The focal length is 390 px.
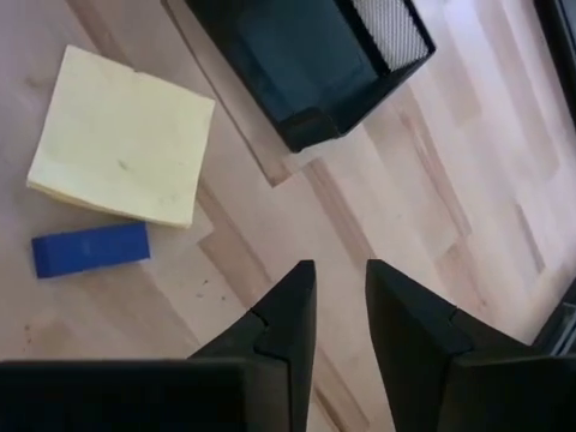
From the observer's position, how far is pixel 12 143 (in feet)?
0.61

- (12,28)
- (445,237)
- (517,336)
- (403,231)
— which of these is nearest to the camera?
(12,28)

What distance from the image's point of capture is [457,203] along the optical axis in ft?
1.07

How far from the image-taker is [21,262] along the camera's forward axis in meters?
0.19

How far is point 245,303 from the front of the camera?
23.7cm

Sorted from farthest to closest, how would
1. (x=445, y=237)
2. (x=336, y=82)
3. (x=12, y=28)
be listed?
1. (x=445, y=237)
2. (x=336, y=82)
3. (x=12, y=28)

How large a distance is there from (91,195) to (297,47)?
0.505 ft

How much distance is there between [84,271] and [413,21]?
23.6 centimetres

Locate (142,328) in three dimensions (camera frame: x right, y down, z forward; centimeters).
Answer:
(-7.6, 5.9, 21.0)

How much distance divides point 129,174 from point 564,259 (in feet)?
1.43

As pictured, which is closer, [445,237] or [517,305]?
[445,237]

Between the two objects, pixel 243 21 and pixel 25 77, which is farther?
pixel 243 21

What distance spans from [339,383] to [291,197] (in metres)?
0.13

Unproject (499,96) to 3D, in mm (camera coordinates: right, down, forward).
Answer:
(201, -113, 357)

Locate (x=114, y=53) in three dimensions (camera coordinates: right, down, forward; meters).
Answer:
(-0.090, -0.084, 0.206)

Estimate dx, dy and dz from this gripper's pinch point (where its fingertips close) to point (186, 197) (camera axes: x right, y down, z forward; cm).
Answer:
(-7.2, -2.8, 10.9)

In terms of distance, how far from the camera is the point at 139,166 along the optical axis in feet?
0.68

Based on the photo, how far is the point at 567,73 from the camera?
0.40 m

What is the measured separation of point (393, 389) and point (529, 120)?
1.290ft

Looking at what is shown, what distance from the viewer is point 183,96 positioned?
220 mm

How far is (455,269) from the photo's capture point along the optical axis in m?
0.32

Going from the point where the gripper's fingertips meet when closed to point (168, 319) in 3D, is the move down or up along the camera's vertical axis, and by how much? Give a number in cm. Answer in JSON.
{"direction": "down", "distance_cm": 3.9}

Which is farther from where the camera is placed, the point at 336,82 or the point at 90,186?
the point at 336,82

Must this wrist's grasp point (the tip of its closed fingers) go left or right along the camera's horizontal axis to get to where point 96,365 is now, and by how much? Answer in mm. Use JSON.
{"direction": "left", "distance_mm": 34}

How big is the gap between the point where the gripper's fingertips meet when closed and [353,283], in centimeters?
17.1

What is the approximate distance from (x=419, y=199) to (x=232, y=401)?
0.958ft

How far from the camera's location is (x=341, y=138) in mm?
272
